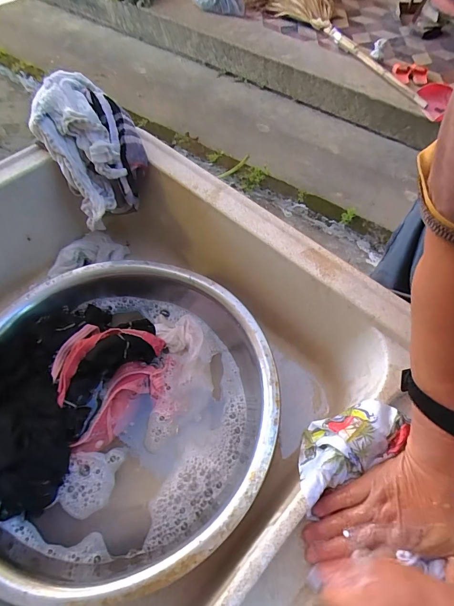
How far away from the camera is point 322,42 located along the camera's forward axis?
2210 mm

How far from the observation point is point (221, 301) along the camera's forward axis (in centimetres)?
51.4

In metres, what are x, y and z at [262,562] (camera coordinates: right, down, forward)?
(0.032, 0.238, 0.324)

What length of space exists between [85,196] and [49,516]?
0.424 metres

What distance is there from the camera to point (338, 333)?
462 millimetres

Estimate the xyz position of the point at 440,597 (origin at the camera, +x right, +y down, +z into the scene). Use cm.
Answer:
(16.7, 22.9, 27.5)

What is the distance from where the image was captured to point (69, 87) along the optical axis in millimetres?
495

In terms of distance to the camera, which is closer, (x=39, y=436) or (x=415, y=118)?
(x=39, y=436)

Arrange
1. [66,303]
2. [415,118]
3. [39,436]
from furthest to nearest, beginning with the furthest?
[415,118], [66,303], [39,436]

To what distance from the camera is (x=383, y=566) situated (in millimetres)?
304

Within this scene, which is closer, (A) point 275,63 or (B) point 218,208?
(B) point 218,208

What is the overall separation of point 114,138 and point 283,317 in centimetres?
36.0

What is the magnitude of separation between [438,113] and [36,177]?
216.6 cm

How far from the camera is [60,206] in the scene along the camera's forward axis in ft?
1.948

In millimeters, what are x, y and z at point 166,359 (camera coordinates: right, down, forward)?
(-91, 85, 533)

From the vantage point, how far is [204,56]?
2.380 metres

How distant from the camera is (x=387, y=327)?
39.4 cm

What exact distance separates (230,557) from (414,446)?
25.4cm

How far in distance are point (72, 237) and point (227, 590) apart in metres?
0.574

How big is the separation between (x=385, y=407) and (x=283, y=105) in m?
2.326

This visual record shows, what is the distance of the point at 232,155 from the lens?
1.878 metres

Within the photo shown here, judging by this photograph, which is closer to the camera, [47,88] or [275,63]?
[47,88]

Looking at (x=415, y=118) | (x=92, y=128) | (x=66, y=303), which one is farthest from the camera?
(x=415, y=118)
